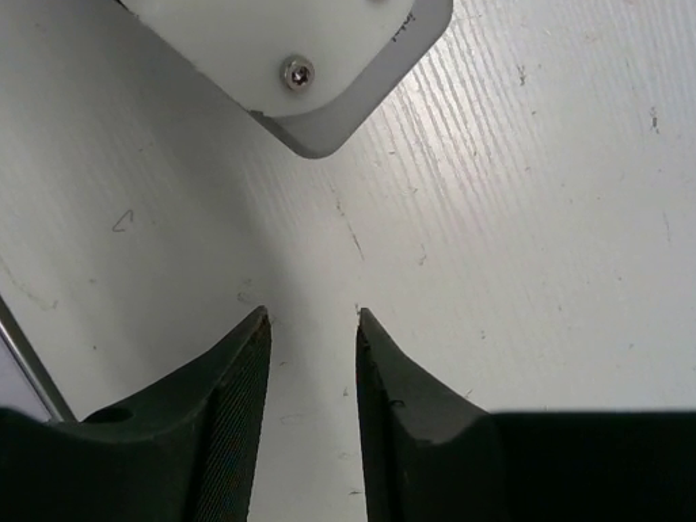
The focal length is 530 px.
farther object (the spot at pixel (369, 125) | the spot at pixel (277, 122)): spot at pixel (369, 125)
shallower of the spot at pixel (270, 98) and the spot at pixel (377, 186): spot at pixel (270, 98)
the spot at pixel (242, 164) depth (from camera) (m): 0.22
